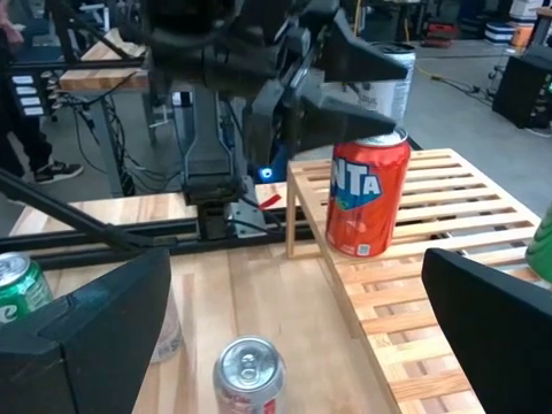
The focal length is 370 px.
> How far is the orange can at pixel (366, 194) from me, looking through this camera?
32.5 centimetres
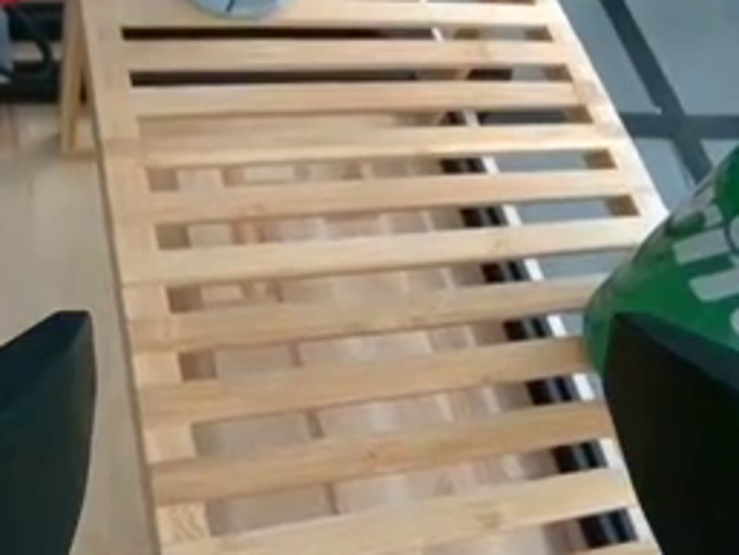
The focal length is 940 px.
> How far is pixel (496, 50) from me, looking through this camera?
46.8 centimetres
